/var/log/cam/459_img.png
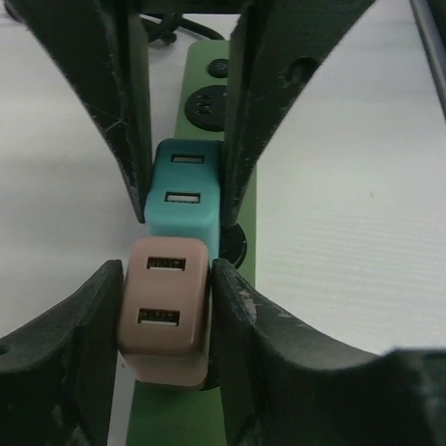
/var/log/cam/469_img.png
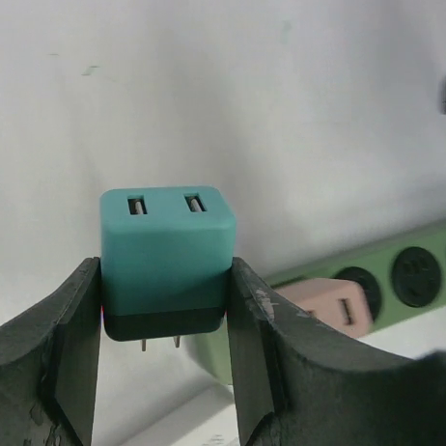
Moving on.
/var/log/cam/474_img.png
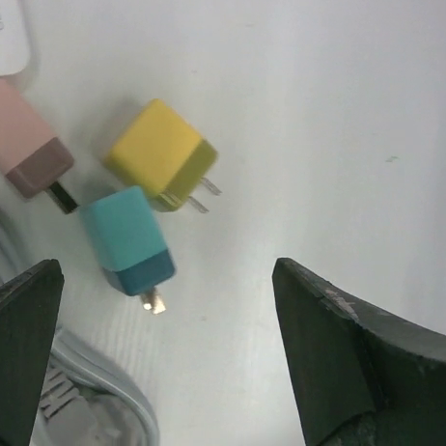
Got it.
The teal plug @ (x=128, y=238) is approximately 3.2 cm in width.
